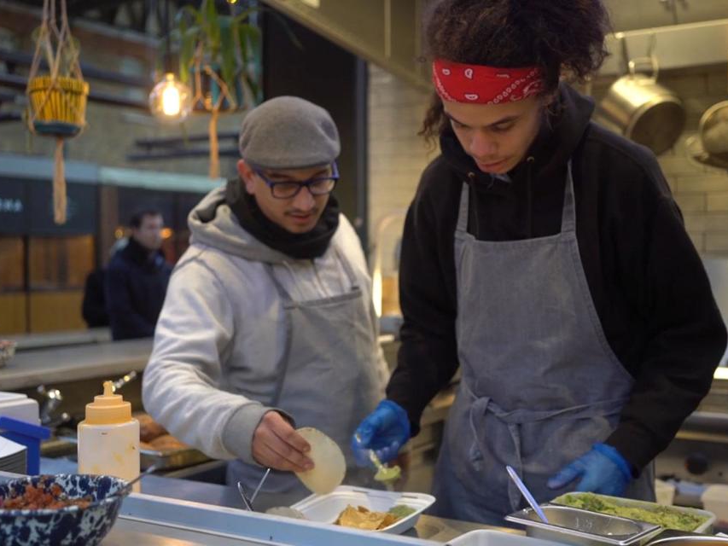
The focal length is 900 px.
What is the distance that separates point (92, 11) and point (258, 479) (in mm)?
10774

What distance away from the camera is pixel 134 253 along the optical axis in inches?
248

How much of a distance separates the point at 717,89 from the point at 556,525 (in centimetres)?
357

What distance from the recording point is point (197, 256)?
7.61 feet

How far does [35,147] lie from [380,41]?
8859 millimetres

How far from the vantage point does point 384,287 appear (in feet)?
15.1

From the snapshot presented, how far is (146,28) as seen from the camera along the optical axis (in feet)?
38.3

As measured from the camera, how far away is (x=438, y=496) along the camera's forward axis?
90.0 inches

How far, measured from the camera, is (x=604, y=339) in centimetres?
199

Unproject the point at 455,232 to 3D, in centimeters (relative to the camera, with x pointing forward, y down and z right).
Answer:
(220, -10, 22)

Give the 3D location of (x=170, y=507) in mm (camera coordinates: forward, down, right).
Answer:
(1389, 360, -298)

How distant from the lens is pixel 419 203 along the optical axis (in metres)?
2.29

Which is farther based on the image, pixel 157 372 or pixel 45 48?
pixel 45 48

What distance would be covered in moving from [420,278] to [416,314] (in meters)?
0.10

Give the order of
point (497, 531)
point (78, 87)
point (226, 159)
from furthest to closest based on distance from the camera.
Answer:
point (226, 159) > point (78, 87) > point (497, 531)

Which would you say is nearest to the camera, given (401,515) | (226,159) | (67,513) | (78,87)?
(67,513)

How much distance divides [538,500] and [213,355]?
82 centimetres

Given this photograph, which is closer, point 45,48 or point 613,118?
point 45,48

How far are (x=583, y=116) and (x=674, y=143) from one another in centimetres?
269

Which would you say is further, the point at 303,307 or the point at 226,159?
the point at 226,159

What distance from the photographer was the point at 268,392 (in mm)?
2309

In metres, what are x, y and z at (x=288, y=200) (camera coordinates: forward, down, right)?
(2.30, -0.19, -0.19)

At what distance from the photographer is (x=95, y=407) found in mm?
1533
